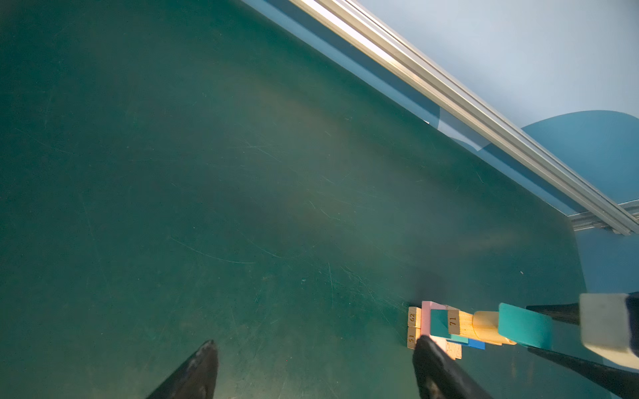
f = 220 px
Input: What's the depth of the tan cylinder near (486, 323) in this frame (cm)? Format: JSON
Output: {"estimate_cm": 24.4}
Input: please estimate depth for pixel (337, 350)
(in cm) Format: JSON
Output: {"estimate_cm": 25.8}
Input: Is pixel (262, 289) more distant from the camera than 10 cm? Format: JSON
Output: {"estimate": true}
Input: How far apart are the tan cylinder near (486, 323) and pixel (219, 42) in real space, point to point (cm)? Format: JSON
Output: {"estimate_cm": 45.9}
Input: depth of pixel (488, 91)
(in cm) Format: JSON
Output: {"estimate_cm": 38.2}
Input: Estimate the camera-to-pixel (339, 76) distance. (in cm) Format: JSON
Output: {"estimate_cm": 37.8}
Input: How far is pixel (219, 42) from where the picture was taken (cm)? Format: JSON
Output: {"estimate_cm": 29.9}
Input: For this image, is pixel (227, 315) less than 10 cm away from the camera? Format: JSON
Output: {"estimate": false}
